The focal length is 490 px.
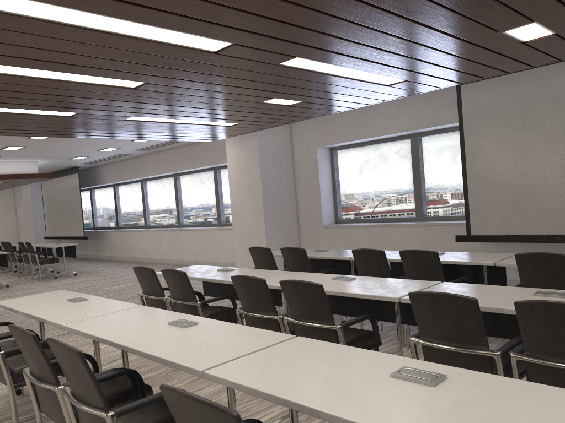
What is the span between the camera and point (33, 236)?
17243 millimetres

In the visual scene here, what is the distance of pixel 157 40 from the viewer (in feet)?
9.60

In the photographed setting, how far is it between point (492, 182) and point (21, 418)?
5478 mm

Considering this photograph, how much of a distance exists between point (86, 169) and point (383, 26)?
14611 millimetres

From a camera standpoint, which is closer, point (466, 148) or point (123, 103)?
point (123, 103)

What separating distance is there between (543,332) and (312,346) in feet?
3.39

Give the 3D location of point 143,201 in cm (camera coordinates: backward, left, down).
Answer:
(-1410, 400, -30)

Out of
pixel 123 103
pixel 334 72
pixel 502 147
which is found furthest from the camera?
pixel 502 147

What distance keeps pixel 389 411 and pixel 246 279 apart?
208 cm

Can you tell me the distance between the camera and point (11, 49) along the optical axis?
9.39 feet

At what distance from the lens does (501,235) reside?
6008 mm

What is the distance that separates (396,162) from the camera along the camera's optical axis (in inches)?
322

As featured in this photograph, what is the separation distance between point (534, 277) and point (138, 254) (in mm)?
11791

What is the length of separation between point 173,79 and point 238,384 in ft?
8.77

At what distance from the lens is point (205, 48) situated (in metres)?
3.15

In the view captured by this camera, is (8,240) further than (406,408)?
Yes

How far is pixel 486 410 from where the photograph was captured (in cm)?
147

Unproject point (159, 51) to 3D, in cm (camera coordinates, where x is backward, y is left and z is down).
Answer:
(-311, 78, -102)

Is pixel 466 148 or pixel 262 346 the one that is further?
pixel 466 148

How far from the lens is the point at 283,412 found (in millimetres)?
3370

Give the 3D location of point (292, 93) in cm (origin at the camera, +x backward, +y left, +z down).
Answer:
(-470, -10, -113)

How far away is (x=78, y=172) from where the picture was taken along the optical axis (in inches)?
580

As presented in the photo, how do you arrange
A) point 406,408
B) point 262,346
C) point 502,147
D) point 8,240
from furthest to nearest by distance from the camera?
point 8,240
point 502,147
point 262,346
point 406,408
